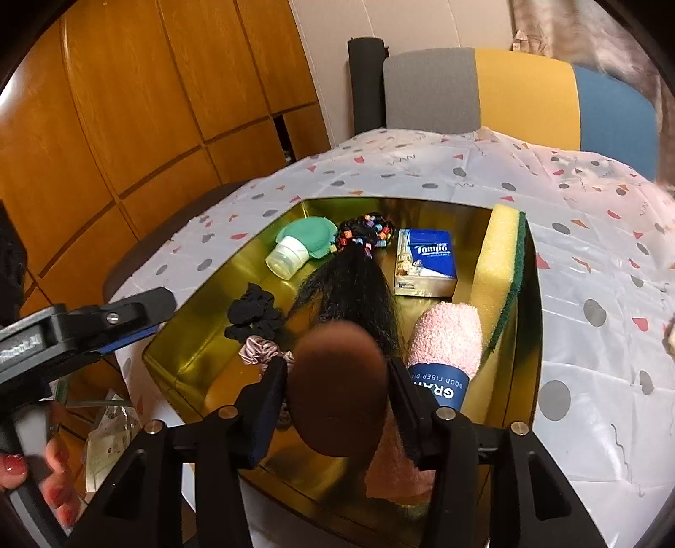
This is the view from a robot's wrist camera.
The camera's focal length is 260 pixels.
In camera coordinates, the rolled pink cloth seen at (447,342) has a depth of thirteen centimetres.
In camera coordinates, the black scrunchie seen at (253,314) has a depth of twenty-one centimetres.
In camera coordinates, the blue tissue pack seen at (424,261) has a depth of twenty-one centimetres.
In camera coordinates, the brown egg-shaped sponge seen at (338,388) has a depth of ten centimetres.
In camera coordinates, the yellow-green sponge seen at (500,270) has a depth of thirteen centimetres.
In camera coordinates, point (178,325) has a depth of twenty-one centimetres.
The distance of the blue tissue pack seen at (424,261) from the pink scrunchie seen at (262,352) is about fifteen centimetres.
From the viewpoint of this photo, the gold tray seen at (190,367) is twenty-two centimetres away.
